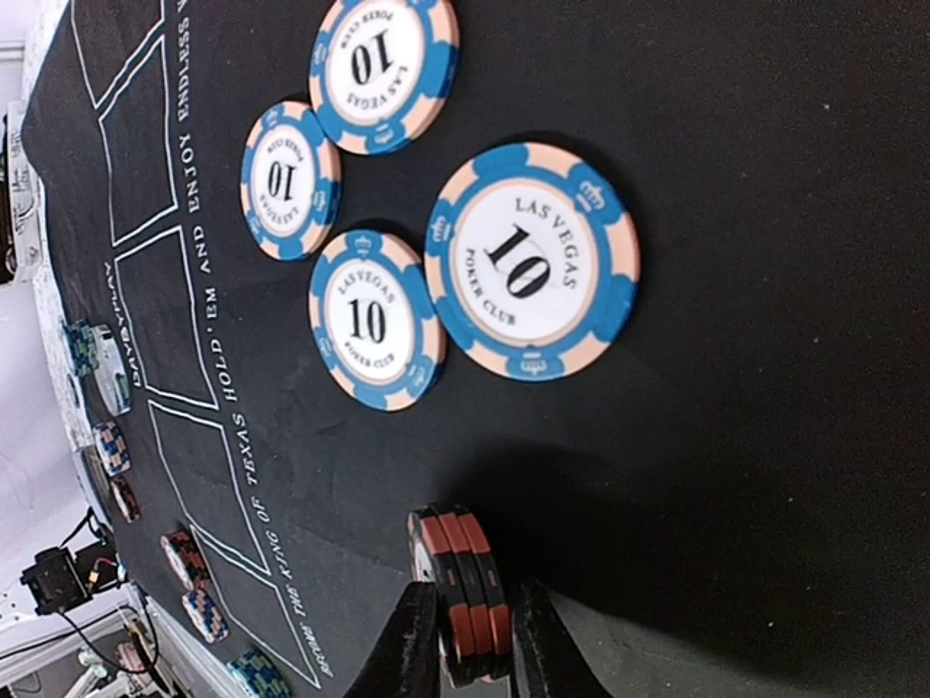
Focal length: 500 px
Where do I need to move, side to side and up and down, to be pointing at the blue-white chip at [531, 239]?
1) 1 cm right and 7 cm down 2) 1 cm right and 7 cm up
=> 2)
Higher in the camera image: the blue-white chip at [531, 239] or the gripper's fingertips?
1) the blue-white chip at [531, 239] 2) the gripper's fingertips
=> 1)
